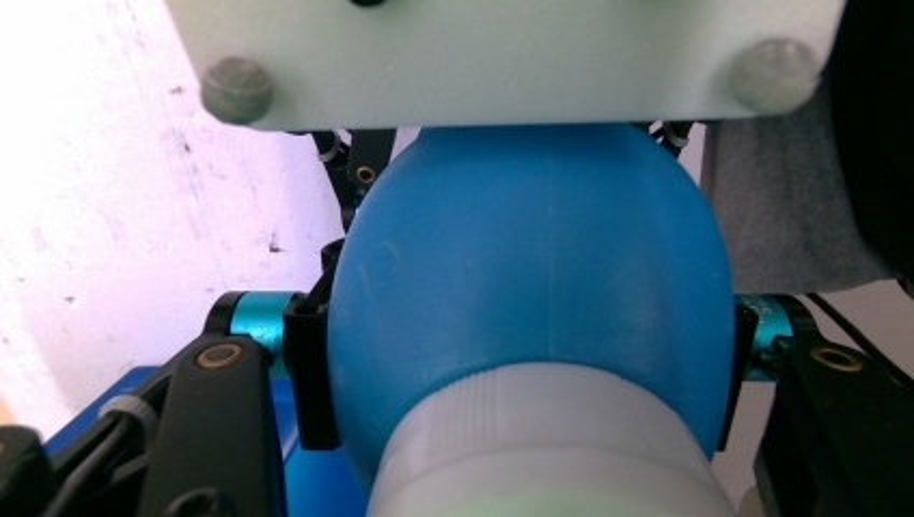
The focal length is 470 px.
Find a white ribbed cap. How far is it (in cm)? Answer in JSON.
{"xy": [539, 446], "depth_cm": 5.0}
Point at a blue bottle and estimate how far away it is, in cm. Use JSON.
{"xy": [539, 268], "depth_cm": 6.5}
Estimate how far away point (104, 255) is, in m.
0.30
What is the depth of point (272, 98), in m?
0.06
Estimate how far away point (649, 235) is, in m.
0.07
